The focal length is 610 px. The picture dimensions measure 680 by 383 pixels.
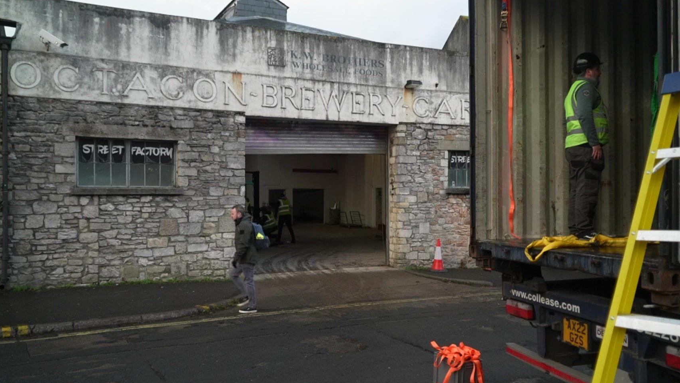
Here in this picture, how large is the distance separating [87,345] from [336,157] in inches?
880

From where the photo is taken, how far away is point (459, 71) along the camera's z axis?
14905 millimetres

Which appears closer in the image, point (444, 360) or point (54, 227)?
point (444, 360)

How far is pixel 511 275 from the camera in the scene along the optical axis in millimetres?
5245

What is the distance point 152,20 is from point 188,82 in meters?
1.34

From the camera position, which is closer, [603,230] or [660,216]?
[660,216]

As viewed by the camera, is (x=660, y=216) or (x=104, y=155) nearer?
(x=660, y=216)

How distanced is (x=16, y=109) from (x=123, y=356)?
239 inches

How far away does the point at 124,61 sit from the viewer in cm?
1162

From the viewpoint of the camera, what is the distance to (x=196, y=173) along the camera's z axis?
12.3 m

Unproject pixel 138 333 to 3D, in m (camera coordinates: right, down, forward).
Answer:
(-2.72, 1.91, 8.17)

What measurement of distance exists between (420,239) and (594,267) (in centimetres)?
1061

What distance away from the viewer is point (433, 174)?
14718 millimetres

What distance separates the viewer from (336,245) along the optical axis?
19730 millimetres

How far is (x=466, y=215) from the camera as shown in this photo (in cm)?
1509

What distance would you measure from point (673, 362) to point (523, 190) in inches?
86.6

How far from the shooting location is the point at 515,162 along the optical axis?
5.55 meters

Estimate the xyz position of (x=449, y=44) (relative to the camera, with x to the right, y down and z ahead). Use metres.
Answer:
(2.89, -3.87, 16.11)

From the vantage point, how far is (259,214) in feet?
77.1

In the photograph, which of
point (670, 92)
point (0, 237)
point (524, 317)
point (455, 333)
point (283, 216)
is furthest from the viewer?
point (283, 216)

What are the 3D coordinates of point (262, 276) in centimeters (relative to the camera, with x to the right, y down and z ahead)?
(-172, 187, 1338)

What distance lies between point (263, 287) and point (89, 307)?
11.4 ft

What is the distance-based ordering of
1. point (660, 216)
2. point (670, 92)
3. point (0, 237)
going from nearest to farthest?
point (670, 92) < point (660, 216) < point (0, 237)
